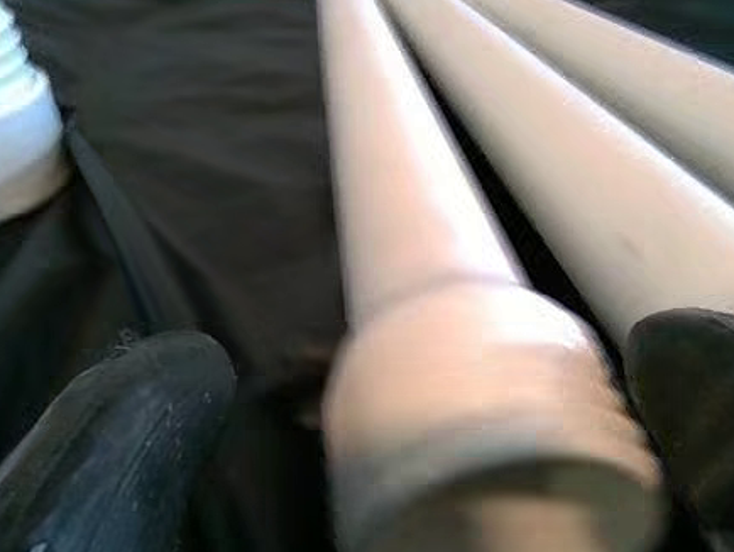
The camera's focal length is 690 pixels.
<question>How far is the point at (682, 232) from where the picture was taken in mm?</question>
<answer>124</answer>
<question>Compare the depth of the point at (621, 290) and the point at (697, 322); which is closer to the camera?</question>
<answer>point at (697, 322)</answer>
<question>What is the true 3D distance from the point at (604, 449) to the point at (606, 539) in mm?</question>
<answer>20</answer>
